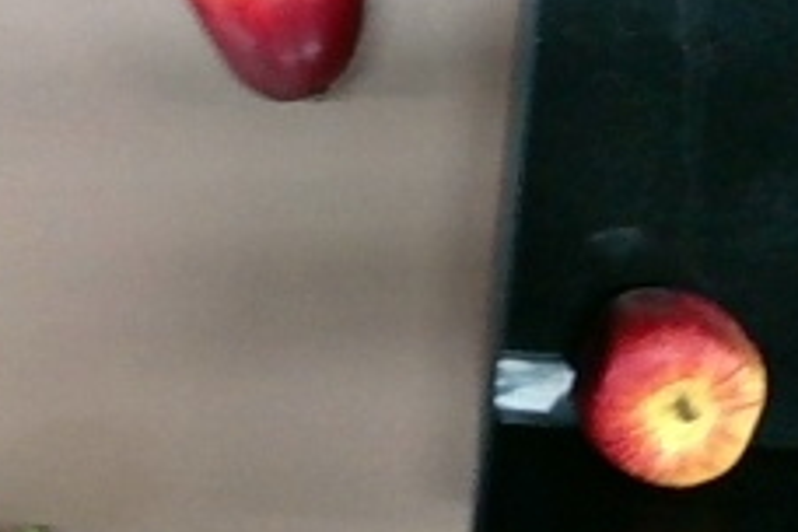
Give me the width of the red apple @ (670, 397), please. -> roughly 6 centimeters
